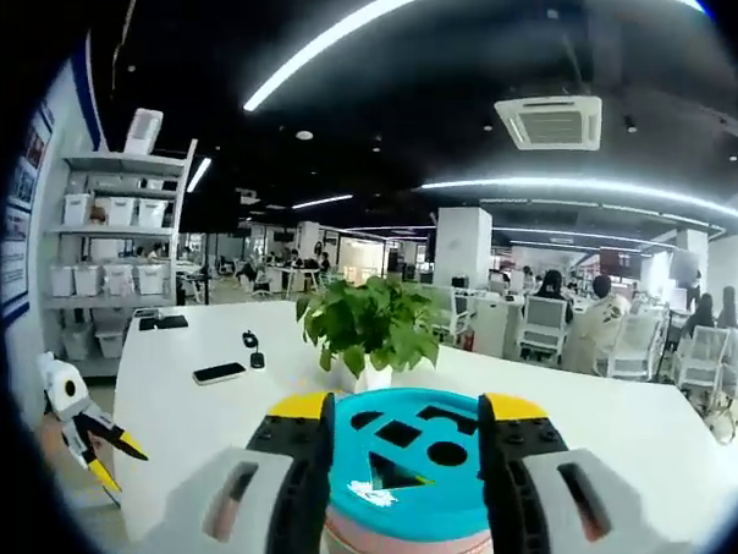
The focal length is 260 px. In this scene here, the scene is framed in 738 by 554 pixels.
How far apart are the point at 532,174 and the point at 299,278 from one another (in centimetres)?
512.3

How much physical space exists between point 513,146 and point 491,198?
221.3 centimetres

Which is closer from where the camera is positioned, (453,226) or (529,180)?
(529,180)

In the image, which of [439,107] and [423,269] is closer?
[439,107]

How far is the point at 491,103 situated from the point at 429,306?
2.301 m

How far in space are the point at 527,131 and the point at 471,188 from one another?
2.521 metres

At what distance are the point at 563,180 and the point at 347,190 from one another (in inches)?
151.04

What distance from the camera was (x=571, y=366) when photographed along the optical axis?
71.34 inches

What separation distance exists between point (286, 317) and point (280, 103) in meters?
2.337

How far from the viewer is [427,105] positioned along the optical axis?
2099 millimetres

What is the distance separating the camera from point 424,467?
0.510 feet

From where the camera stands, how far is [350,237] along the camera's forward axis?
5.617 metres

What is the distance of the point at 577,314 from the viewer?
1.922 m

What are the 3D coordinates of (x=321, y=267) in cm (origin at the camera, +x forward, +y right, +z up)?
(570.0, -105.4, 21.9)

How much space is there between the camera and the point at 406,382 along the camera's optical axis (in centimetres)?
70.5

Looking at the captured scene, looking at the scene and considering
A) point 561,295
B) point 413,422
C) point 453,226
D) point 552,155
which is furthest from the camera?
point 453,226

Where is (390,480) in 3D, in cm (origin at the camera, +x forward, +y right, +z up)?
(14.2, 1.1, -14.6)

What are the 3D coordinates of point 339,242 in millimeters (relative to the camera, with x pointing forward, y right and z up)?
(5678, -670, 759)

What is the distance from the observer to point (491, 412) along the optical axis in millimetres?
81

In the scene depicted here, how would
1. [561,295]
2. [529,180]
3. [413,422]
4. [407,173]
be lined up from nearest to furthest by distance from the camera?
[413,422] < [561,295] < [529,180] < [407,173]

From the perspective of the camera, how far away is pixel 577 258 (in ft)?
13.998

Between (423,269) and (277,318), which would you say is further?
(423,269)

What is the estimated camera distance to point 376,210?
548.6cm
